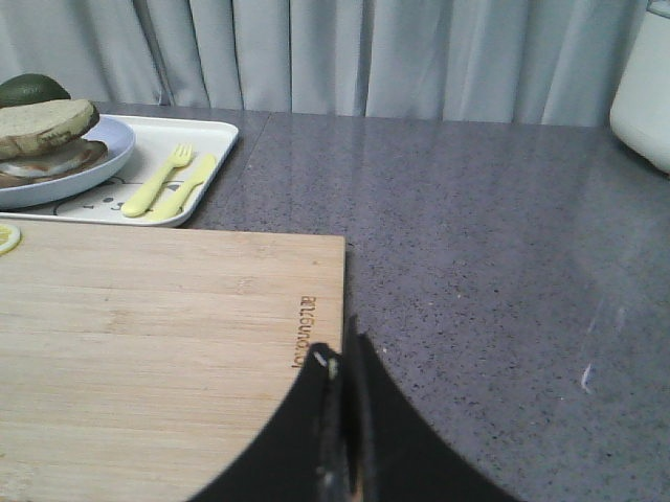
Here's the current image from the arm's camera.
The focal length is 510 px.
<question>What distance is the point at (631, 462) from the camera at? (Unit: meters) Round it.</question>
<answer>I'd estimate 0.27 m.</answer>
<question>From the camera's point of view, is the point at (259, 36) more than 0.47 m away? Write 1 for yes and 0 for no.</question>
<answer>1</answer>
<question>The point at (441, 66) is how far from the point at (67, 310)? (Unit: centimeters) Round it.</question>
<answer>Looks like 57 cm.</answer>
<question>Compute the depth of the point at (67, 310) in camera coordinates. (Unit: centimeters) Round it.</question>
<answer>Roughly 34 cm.</answer>
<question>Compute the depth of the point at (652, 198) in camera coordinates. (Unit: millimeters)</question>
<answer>That's 554 mm.</answer>
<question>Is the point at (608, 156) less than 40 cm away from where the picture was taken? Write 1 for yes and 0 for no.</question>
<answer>0</answer>
